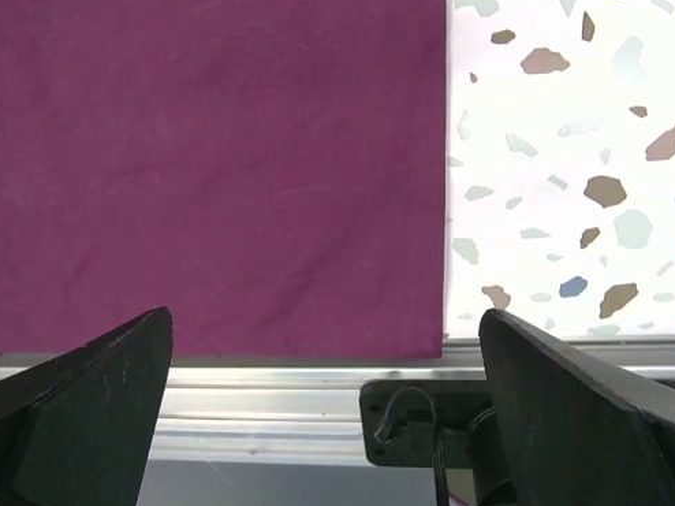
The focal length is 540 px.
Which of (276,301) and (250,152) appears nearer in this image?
(250,152)

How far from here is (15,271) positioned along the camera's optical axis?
0.340m

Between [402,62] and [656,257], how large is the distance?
0.553 ft

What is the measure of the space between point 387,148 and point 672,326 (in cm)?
19.1

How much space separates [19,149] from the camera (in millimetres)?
298

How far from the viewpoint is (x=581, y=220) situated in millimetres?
279

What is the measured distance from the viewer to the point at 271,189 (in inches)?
11.46

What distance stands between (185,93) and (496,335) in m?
0.206

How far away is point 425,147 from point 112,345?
19.6 centimetres

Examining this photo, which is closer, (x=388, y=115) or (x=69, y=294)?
(x=388, y=115)

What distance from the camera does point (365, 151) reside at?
27.4 centimetres

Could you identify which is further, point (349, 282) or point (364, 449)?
point (364, 449)

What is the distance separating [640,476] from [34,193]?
0.329 m

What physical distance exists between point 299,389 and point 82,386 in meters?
0.273

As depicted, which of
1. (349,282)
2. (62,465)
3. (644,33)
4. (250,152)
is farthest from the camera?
(349,282)

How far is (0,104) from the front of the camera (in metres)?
0.286

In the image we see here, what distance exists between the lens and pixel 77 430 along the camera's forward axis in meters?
0.093

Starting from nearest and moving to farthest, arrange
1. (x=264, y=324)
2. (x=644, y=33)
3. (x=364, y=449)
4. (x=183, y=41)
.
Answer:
(x=644, y=33)
(x=183, y=41)
(x=264, y=324)
(x=364, y=449)

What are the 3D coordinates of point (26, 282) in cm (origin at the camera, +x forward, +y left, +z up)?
(34.3, 20.2, -1.9)

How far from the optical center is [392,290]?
1.023 feet

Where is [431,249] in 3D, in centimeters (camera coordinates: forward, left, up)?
(29.6, -5.1, 0.2)

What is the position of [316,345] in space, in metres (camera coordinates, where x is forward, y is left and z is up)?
(0.338, 0.013, -0.058)

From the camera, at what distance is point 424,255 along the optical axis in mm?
298
